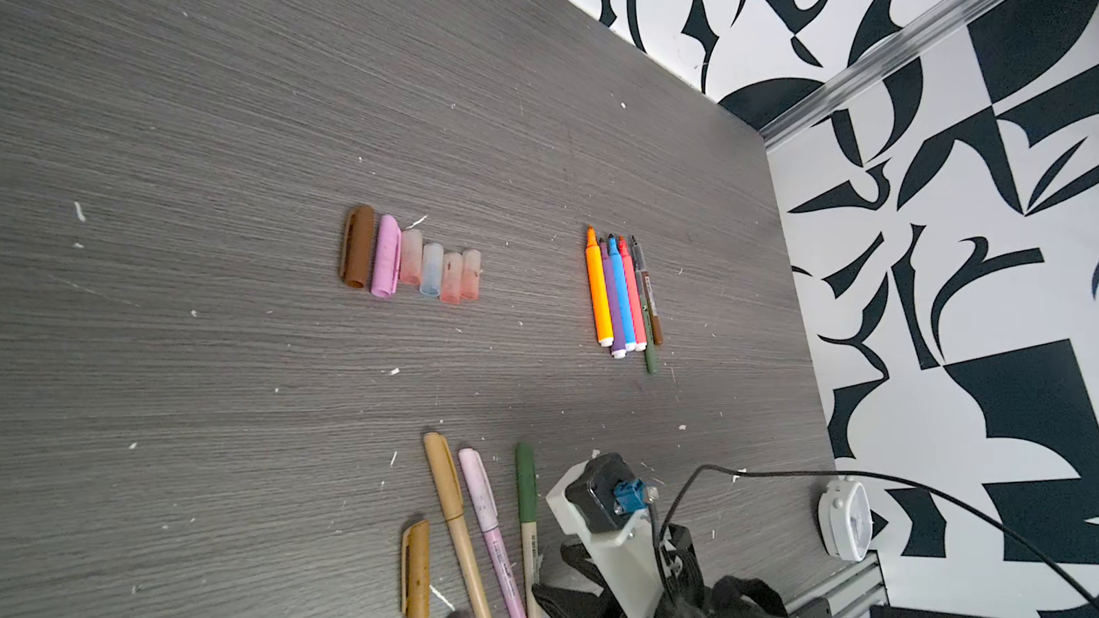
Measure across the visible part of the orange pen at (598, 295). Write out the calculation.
True size ≈ 12.1 cm
Opposite edges: (589, 227), (606, 346)
Size in pixels = √((606 − 589)² + (346 − 227)²) = 120 px
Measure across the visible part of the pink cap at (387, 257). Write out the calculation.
True size ≈ 6.0 cm
Opposite edges: (382, 297), (393, 216)
Size in pixels = √((393 − 382)² + (297 − 216)²) = 82 px
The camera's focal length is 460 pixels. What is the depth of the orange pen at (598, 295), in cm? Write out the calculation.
Distance from the camera = focal length × true size / size in pixels = 460 × 12.1 / 120 = 46.4 cm
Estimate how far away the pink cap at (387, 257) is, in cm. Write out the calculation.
Distance from the camera = focal length × true size / size in pixels = 460 × 6.0 / 82 = 33.7 cm
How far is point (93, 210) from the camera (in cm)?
24.9
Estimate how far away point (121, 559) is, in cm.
22.8
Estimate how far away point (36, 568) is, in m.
0.21
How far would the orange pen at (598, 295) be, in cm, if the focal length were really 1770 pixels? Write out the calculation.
Distance from the camera = focal length × true size / size in pixels = 1770 × 12.1 / 120 = 178.5 cm
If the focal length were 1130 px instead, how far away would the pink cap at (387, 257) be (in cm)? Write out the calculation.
Distance from the camera = focal length × true size / size in pixels = 1130 × 6.0 / 82 = 82.7 cm
